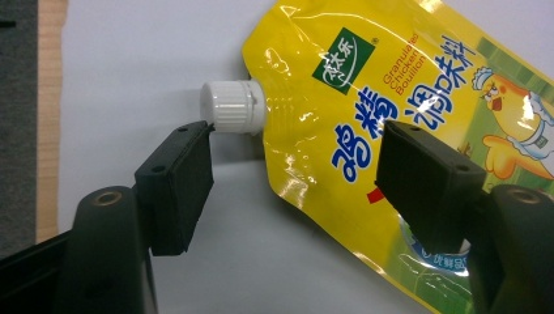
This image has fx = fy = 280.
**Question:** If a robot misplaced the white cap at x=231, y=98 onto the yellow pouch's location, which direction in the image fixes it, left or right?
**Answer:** Left.

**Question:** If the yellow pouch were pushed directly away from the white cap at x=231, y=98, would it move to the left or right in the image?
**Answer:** Right.

